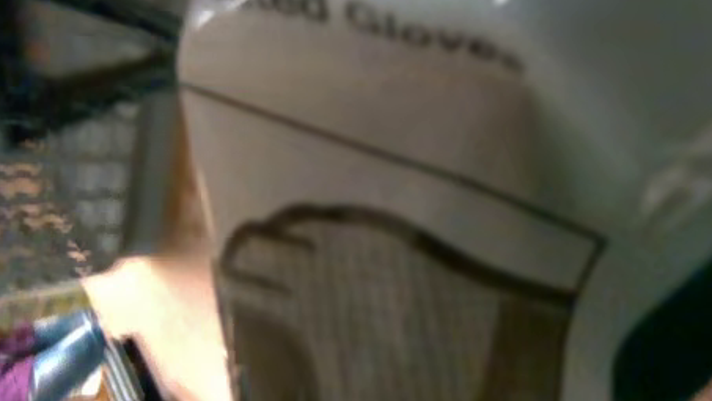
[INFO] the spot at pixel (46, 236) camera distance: 45 centimetres
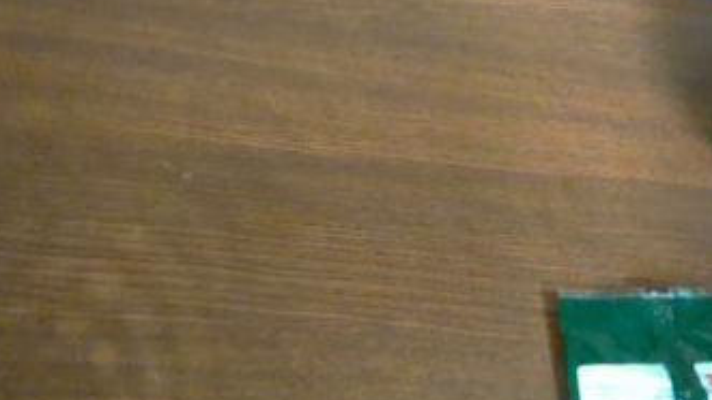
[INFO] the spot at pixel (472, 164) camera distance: 43 centimetres
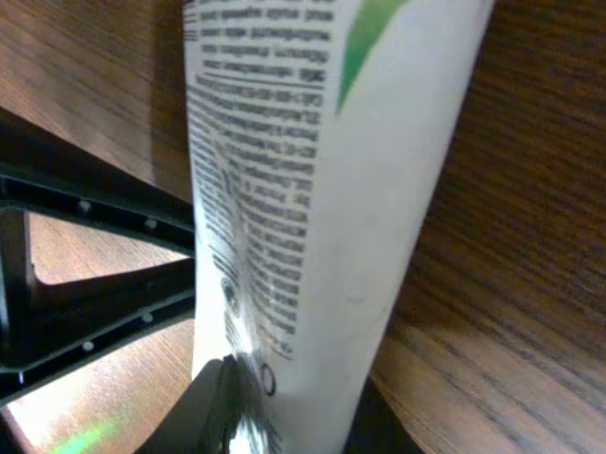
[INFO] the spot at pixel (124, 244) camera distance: 17 centimetres
